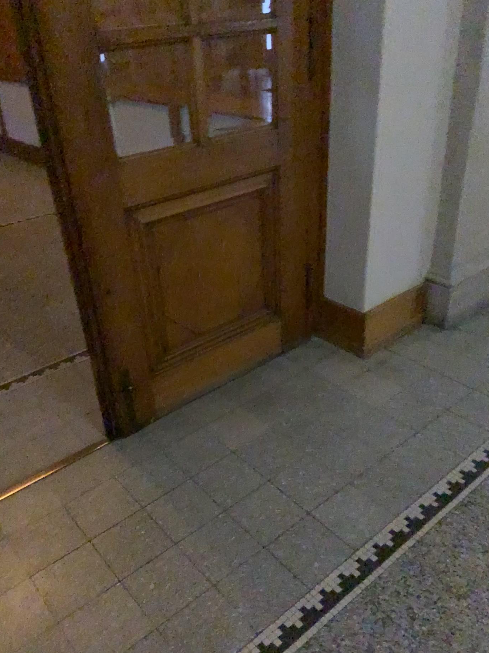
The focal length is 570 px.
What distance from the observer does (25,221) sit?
187 inches

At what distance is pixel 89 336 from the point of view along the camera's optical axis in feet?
6.63

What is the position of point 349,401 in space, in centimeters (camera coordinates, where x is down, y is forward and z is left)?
(32, 241, -45)

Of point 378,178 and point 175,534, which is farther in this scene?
point 378,178

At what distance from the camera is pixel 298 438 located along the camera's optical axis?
2226 mm

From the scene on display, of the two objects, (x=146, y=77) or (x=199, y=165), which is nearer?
(x=199, y=165)

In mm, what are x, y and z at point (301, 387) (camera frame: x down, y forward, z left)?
(271, 2509, -251)

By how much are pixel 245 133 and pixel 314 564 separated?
1548 millimetres

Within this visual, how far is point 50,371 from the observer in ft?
8.94

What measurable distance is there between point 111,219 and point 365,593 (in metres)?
1.41

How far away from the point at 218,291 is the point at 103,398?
63 centimetres

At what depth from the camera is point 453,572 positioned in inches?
65.9

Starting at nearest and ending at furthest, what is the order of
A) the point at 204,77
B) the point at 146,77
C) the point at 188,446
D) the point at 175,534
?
the point at 175,534 < the point at 188,446 < the point at 204,77 < the point at 146,77

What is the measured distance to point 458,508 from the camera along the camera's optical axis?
1.87 metres

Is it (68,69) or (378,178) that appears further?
(378,178)

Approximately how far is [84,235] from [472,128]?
5.66ft

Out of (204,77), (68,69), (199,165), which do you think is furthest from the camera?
(204,77)

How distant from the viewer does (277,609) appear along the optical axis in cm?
160

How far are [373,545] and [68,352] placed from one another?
1.79 meters

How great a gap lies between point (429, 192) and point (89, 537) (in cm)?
203

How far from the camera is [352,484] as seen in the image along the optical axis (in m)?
2.00

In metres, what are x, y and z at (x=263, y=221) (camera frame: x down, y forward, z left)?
(-0.44, 2.40, -0.08)

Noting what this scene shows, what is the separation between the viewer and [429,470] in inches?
80.0
